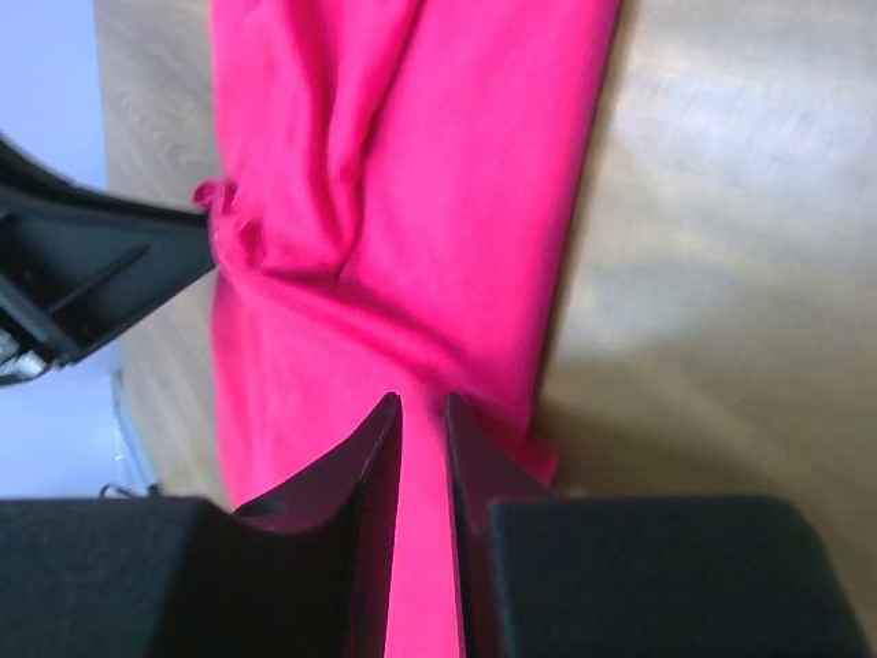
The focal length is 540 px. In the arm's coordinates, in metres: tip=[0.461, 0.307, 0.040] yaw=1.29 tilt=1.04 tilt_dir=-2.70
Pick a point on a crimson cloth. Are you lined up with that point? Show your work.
Crimson cloth: pixel (403, 136)
Where the gripper would land if it went straight down: (474, 389)
Error right in the image ≈ -0.021 m
Error up in the image ≈ 0.074 m
Image right, in the arm's axes = (cos(yaw), sin(yaw)) = (cos(1.29), sin(1.29)) = (0.277, 0.961)
Image up, in the arm's axes = (-sin(yaw), cos(yaw)) = (-0.961, 0.277)
Move = error right × image right + error up × image up = -0.021 × (0.277, 0.961) + 0.074 × (-0.961, 0.277) = (-0.077, 0.000) m
New position = tip + move = (0.461, 0.307) + (-0.077, 0.000) = (0.384, 0.307) m
Length of the move = √((-0.077)² + 0.000²) = 0.077 m
Lined up (within 0.02 m)? 0.077 ≥ 0.02, so no
